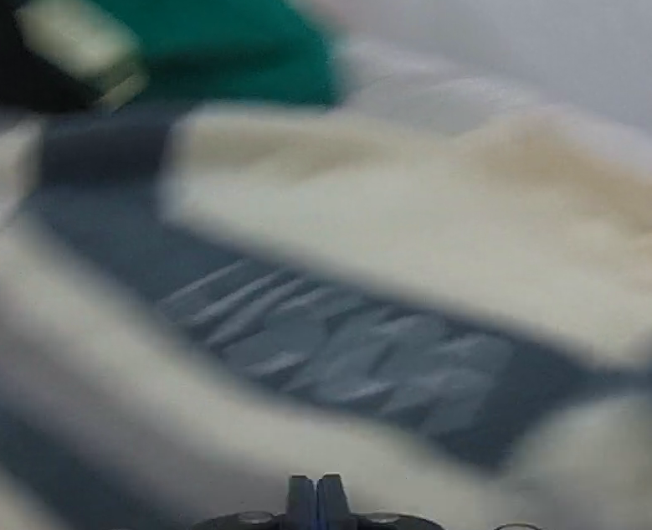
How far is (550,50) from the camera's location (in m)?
1.45

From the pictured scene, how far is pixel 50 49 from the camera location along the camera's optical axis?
0.33 meters

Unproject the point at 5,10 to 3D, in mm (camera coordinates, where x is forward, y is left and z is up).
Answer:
(312, 186, 158)

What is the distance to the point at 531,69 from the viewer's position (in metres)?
1.49

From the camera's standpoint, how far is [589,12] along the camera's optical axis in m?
1.36

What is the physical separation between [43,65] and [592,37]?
4.590 feet

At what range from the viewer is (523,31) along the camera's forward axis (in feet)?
4.83

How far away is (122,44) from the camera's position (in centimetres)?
35.1

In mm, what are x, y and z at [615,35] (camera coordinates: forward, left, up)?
(1334, -703, 582)

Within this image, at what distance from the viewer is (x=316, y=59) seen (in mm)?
428

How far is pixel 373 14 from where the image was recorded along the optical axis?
171.2 cm

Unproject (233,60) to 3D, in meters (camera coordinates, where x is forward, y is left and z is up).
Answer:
(0.392, 0.060, 0.136)

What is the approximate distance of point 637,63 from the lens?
1.32m
